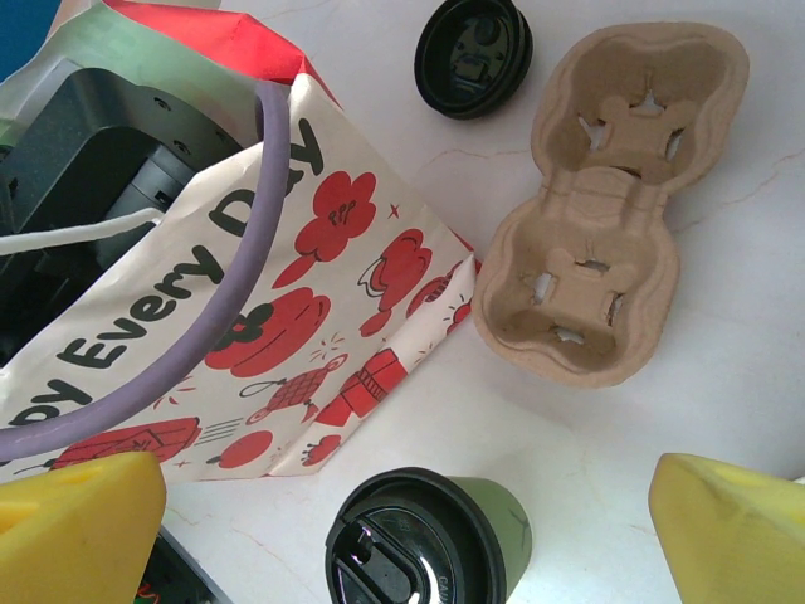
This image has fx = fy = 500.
If you average the pixel positions of the black lid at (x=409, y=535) and the brown cup carrier, is the result to the left or right of the brown cup carrier?
Answer: Left
If this image is rotated 90 degrees clockwise, would the brown cup carrier end up below or above the gripper?
Answer: Below
